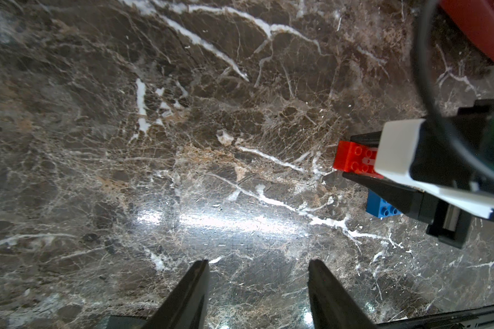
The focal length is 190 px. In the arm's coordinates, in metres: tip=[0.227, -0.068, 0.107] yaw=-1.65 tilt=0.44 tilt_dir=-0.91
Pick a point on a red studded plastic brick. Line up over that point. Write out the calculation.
Red studded plastic brick: pixel (356, 155)
Going straight down, the gripper lands at: (226, 200)
Error right in the picture ≈ 0.143 m
Error up in the picture ≈ 0.039 m
Picture right, in the arm's axes = (cos(yaw), sin(yaw)) = (cos(-1.65), sin(-1.65)) = (-0.079, -0.997)
Picture up, in the arm's axes = (-sin(yaw), cos(yaw)) = (0.997, -0.079)
Move = error right × picture right + error up × picture up = 0.143 × (-0.079, -0.997) + 0.039 × (0.997, -0.079) = (0.028, -0.146) m
Goal = tip + move = (0.227, -0.068) + (0.028, -0.146) = (0.255, -0.214) m
Distance to move = √(0.028² + (-0.146)²) = 0.149 m
Lined up already (within 0.02 m)? 0.149 ≥ 0.02, so no
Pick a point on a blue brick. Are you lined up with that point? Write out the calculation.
Blue brick: pixel (379, 208)
Going straight down, the gripper lands at: (226, 200)
Error right in the picture ≈ 0.194 m
Error up in the picture ≈ -0.027 m
Picture right, in the arm's axes = (cos(yaw), sin(yaw)) = (cos(-1.65), sin(-1.65)) = (-0.079, -0.997)
Picture up, in the arm's axes = (-sin(yaw), cos(yaw)) = (0.997, -0.079)
Move = error right × picture right + error up × picture up = 0.194 × (-0.079, -0.997) + (-0.027) × (0.997, -0.079) = (-0.042, -0.191) m
Goal = tip + move = (0.227, -0.068) + (-0.042, -0.191) = (0.185, -0.259) m
Distance to move = √((-0.042)² + (-0.191)²) = 0.196 m
Lined up (within 0.02 m)? 0.196 ≥ 0.02, so no
